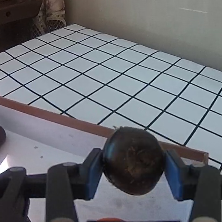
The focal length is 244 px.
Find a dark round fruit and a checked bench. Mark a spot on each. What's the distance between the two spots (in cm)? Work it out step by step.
Dark round fruit: at (133, 163), depth ~ 12.1 cm
Checked bench: at (127, 78), depth ~ 35.9 cm
Gap in the image plane ~ 6.2 cm
Depth gap = 35.9 - 12.1 = 23.8 cm
Total distance = sqrt(gap in the image plane**2 + depth gap**2) = sqrt(6.2**2 + 23.8**2) = 24.6 cm
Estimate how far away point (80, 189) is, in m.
0.09
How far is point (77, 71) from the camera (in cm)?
36.8
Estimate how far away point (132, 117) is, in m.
0.29
